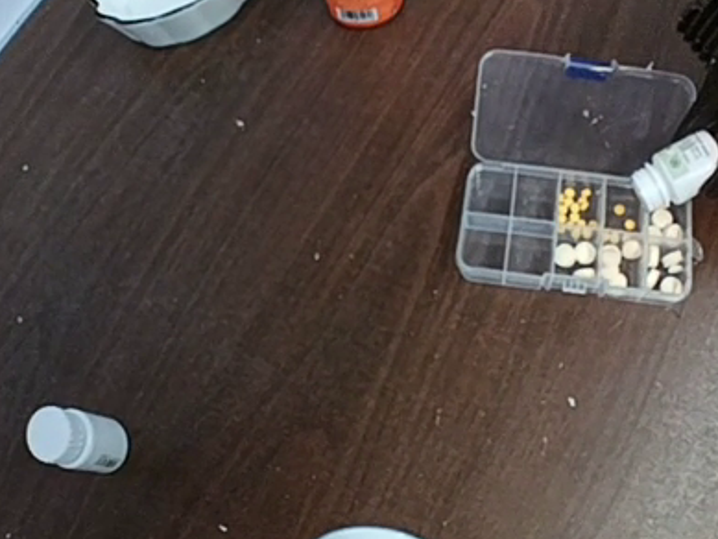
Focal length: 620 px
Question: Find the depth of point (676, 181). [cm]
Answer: Around 27.9 centimetres

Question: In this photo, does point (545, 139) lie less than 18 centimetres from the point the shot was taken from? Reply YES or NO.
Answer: NO

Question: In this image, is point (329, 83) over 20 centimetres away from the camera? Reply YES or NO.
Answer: YES

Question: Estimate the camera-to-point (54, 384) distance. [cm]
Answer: Around 35.8 centimetres

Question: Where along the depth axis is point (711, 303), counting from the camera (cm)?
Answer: Around 30.4 centimetres

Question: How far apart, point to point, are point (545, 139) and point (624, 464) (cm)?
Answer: Around 18.8 centimetres

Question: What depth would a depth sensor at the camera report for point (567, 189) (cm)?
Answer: Around 33.6 centimetres

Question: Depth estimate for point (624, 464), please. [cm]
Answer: Around 28.5 centimetres

